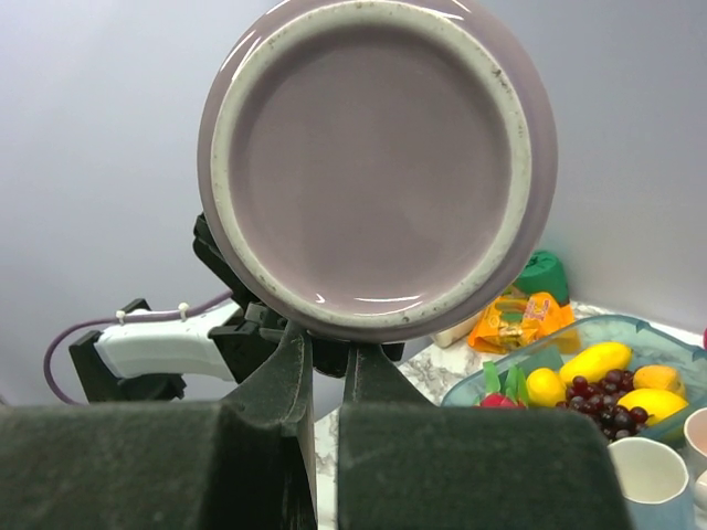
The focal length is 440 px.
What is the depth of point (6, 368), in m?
0.72
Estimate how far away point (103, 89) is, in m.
0.71
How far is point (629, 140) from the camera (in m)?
0.67
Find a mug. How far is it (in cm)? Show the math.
Location: (377, 157)
Opposite edges: (198, 171), (556, 171)
Size in the image = 556 - 198 = 358 px
True size ≈ 8.0 cm
Depth = focal length * true size / size in the image = 440 * 8.0 / 358 = 9.8 cm
